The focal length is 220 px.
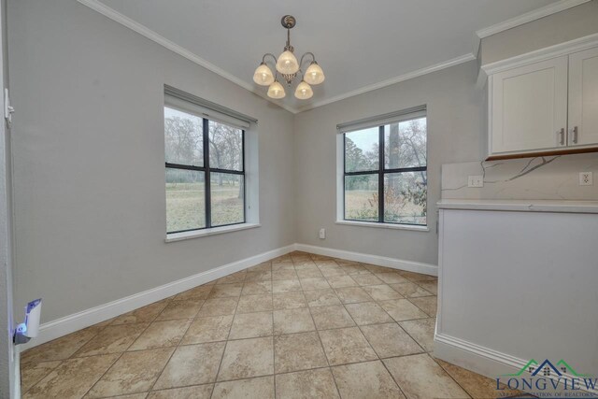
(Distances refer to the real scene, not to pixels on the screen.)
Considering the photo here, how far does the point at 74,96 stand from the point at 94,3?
82cm

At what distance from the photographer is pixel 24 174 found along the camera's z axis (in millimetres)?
1493

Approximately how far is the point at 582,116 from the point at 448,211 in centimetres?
149

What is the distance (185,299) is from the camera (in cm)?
222

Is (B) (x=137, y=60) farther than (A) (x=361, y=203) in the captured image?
No

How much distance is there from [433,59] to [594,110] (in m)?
1.47

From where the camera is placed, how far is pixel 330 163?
357cm

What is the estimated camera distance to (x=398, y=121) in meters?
3.00

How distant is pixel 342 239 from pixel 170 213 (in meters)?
2.46

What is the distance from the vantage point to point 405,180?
9.93 feet

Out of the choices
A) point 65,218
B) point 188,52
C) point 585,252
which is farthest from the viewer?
point 188,52

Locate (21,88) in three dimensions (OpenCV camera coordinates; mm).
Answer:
(-1912, -767, 1484)

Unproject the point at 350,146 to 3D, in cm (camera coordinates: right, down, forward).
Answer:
(86, -88, 355)

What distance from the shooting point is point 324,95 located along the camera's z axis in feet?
11.2

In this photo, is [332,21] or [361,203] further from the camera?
[361,203]

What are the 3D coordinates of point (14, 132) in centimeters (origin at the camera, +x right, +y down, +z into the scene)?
(-191, -45, 145)

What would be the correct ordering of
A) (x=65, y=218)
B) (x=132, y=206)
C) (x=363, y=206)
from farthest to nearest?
(x=363, y=206) → (x=132, y=206) → (x=65, y=218)

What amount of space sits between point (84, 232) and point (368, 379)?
7.65ft

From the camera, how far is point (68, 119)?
65.7 inches

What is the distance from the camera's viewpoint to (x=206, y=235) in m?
2.60

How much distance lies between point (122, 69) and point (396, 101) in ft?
10.1

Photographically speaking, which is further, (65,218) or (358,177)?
(358,177)

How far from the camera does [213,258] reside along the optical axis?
269 centimetres
